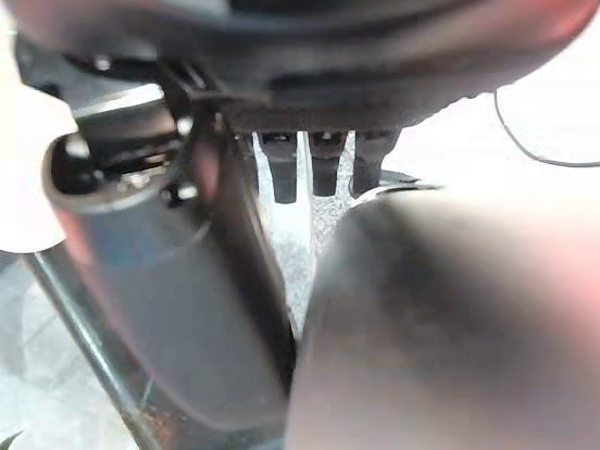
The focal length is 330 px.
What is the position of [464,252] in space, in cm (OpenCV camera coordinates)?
(4.7, 0.8, 9.5)

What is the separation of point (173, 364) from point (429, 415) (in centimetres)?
6.3

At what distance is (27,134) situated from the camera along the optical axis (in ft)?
0.263

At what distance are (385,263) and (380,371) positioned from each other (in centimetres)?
3.1

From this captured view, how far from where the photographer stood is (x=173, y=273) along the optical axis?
0.213 ft

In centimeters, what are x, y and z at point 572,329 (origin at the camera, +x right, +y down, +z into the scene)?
(5.9, 2.3, 7.2)

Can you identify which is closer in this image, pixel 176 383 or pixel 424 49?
pixel 424 49

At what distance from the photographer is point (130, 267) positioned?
6.3 centimetres

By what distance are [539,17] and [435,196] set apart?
8.0 cm

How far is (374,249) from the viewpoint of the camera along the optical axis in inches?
4.18

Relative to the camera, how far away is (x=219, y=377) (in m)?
0.089

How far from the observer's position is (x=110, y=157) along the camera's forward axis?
0.200ft

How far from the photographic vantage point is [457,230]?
10.3cm

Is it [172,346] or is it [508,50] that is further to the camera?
[172,346]

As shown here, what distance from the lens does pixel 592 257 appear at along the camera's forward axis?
3.47 inches

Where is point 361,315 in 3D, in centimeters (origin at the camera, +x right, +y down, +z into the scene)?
(1.7, 2.5, 9.2)

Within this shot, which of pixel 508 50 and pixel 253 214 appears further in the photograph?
pixel 253 214

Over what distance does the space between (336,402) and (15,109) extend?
10.8 centimetres

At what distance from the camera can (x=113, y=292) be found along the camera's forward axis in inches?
2.67

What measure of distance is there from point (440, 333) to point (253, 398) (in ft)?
0.185

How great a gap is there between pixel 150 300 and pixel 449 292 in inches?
2.91
